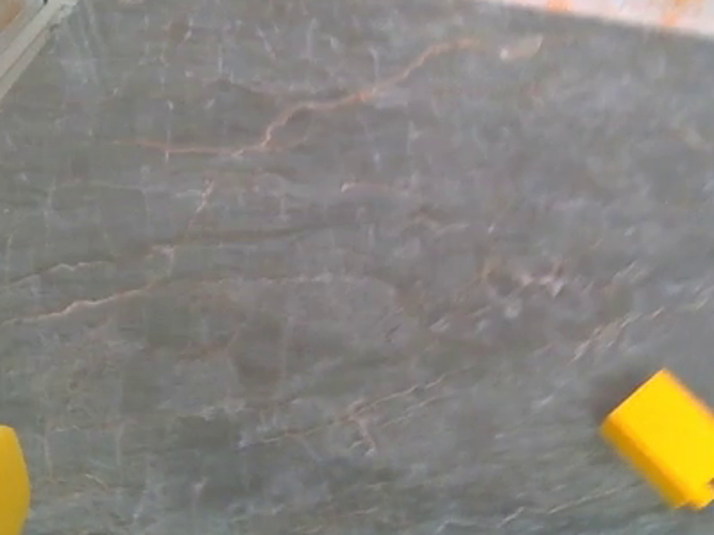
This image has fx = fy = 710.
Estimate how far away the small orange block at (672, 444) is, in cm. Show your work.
Actual size ~ 3.6 cm
Endpoints: (642, 475), (709, 408)
Size in the image = sqrt((709 - 642)**2 + (475 - 408)**2) = 95 px
Depth = focal length * actual size / size in the image = 710 * 3.6 / 95 = 26.9 cm
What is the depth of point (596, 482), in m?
0.26
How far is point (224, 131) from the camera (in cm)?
37.1
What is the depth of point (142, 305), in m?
0.30
